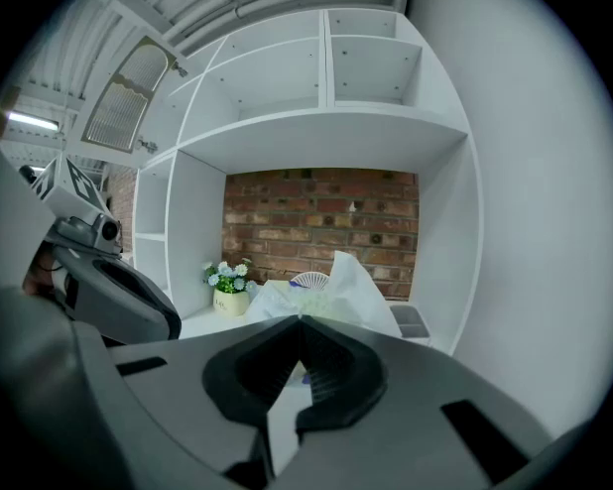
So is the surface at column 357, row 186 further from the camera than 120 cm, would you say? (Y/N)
N.

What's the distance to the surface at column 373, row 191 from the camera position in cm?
49.7 cm.

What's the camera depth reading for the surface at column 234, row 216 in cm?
61.6 cm.

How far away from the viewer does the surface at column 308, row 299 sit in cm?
13.1 cm.

